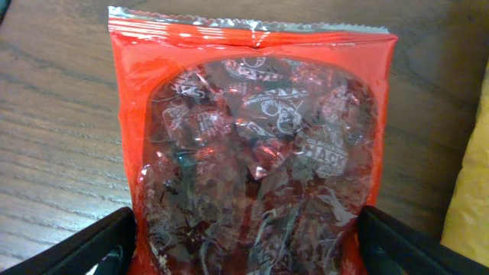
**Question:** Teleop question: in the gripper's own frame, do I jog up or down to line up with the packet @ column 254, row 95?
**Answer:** Up.

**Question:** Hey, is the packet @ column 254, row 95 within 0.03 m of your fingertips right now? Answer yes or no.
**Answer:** No.

